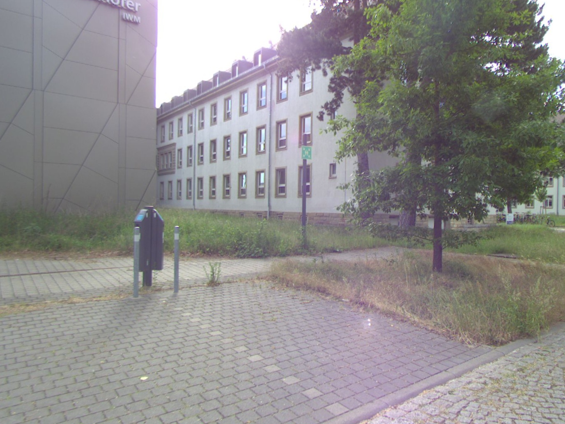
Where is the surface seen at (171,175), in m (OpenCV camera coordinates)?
(-13.13, -4.23, 49.56)

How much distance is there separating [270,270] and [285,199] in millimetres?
21699

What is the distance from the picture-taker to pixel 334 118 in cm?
831

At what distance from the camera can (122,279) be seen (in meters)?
7.95

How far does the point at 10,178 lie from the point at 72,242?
532 centimetres

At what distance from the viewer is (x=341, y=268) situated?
8.19 metres

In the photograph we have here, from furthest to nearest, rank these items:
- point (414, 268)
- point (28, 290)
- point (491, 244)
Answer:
point (491, 244)
point (414, 268)
point (28, 290)

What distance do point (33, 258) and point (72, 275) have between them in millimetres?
2362

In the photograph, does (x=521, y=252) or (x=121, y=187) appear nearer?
(x=521, y=252)

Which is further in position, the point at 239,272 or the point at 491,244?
the point at 491,244

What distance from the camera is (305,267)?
8.67 m

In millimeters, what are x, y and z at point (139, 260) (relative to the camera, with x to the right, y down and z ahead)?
(-2482, 817, 7327)

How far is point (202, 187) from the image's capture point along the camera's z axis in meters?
42.1

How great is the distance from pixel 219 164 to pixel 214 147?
3532mm

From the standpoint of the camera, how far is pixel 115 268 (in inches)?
357

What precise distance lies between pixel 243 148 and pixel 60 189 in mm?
22291

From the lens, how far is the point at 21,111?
47.9 feet

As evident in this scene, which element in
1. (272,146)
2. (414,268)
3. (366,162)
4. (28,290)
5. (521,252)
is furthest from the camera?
(272,146)

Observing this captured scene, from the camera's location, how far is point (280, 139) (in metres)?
31.7

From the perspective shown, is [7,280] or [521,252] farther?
[521,252]

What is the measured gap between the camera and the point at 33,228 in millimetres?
11611

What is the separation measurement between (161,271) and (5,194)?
8.92 meters

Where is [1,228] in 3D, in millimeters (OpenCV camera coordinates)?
(-7686, 425, 11777)
